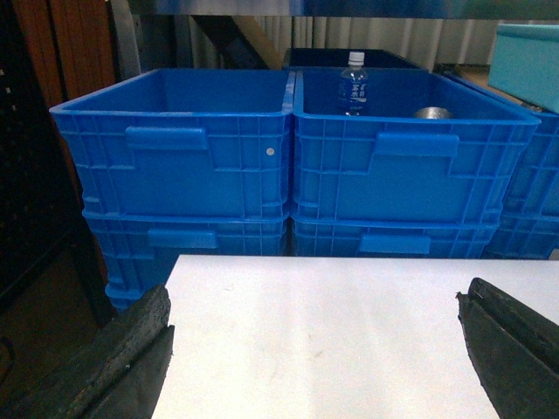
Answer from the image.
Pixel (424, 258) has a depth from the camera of 53.3 centimetres.
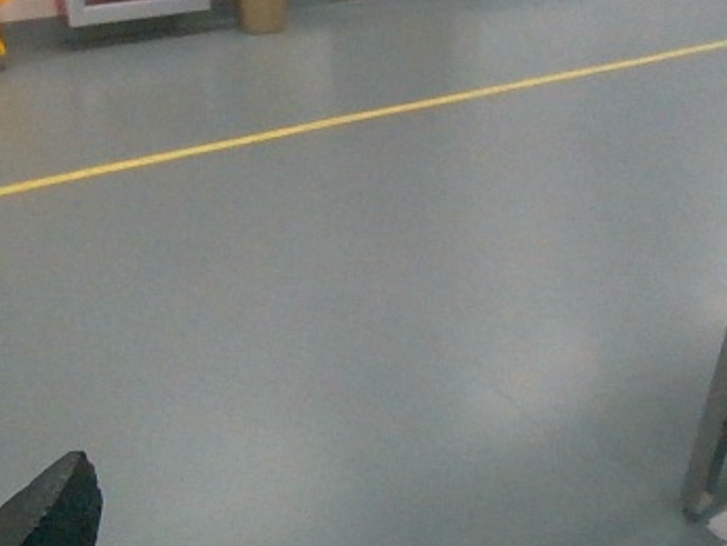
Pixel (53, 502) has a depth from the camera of 8.6 centimetres.
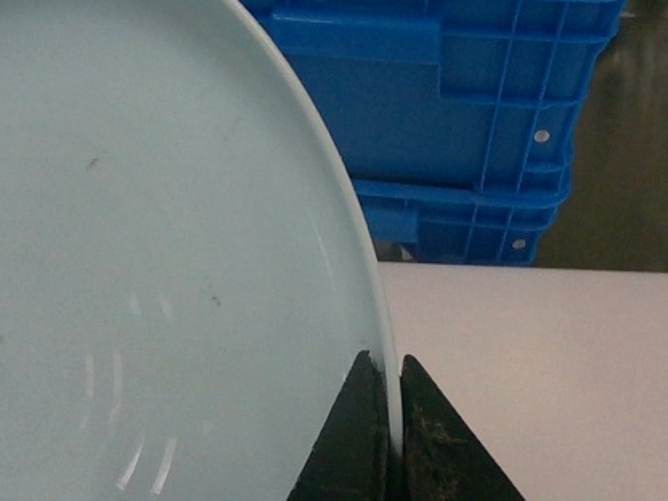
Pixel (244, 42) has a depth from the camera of 9.9 centimetres.
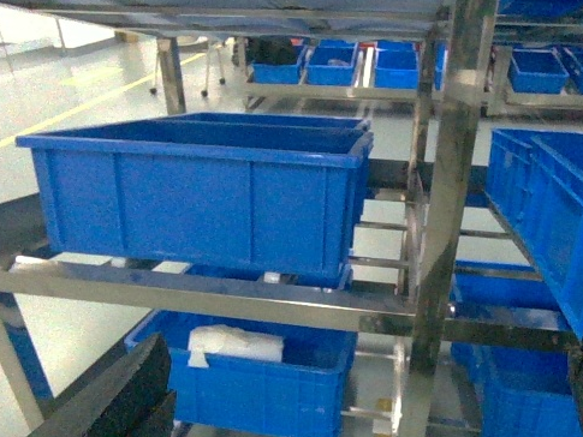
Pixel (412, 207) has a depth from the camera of 119.6 centimetres.
